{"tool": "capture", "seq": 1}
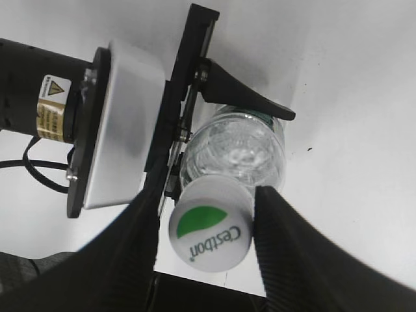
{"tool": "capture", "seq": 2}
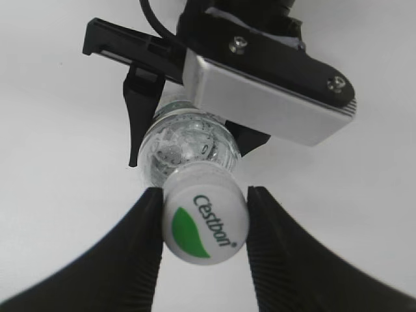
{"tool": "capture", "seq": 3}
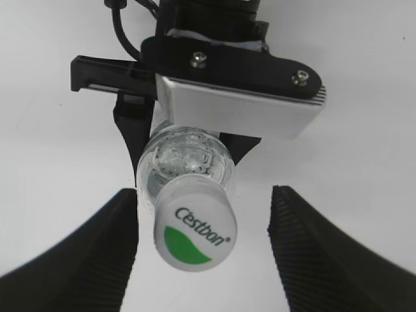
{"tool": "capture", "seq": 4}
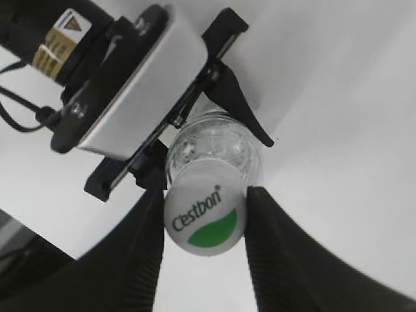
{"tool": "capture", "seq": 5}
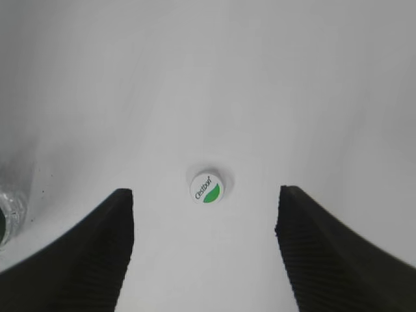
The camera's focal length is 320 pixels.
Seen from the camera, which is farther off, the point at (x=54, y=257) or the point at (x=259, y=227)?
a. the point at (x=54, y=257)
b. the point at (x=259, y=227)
b.
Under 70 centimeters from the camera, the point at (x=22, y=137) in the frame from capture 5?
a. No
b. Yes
b.
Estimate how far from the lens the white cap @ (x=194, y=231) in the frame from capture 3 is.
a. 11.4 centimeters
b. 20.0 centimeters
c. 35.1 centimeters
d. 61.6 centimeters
a.
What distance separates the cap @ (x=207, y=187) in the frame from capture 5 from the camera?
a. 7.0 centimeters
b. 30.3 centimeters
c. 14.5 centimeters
b.
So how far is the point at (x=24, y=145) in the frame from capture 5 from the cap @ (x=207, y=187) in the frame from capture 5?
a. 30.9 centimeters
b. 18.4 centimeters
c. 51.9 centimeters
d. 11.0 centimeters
b.
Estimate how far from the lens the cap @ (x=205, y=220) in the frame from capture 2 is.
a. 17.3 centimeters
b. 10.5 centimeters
b.
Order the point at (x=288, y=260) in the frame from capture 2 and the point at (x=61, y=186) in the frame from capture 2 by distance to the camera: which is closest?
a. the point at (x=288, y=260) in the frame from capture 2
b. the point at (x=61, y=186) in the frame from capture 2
a.
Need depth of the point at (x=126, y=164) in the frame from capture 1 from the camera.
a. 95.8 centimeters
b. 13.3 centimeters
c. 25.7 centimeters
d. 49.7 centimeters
b.
